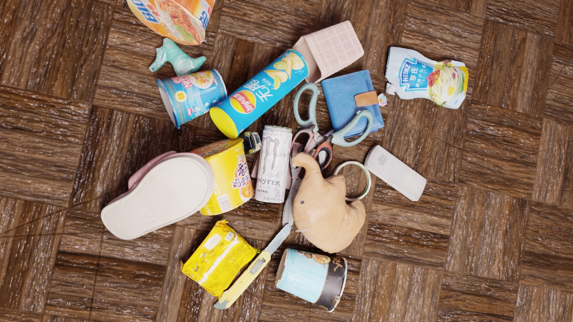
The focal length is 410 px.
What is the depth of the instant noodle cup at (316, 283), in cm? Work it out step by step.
Edge pixels: (278, 266), (344, 287)
True span across the line of sight ≈ 13.8 cm
Span in pixels = √((344 - 278)² + (287 - 266)²) = 69 px
Distance from the camera = focal length · true span / span in pixels = 410 · 13.8 / 69 = 82.0 cm
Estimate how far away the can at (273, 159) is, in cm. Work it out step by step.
Edge pixels: (278, 126), (269, 202)
True span across the line of sight ≈ 15.0 cm
Span in pixels = √((278 - 269)² + (202 - 126)²) = 77 px
Distance from the camera = focal length · true span / span in pixels = 410 · 15.0 / 77 = 79.9 cm
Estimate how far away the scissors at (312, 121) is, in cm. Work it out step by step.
Edge pixels: (294, 99), (367, 136)
True span across the line of sight ≈ 16.4 cm
Span in pixels = √((367 - 294)² + (136 - 99)²) = 82 px
Distance from the camera = focal length · true span / span in pixels = 410 · 16.4 / 82 = 82.0 cm
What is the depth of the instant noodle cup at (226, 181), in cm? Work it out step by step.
Edge pixels: (215, 142), (229, 211)
True span across the line of sight ≈ 13.2 cm
Span in pixels = √((229 - 215)² + (211 - 142)²) = 70 px
Distance from the camera = focal length · true span / span in pixels = 410 · 13.2 / 70 = 77.3 cm
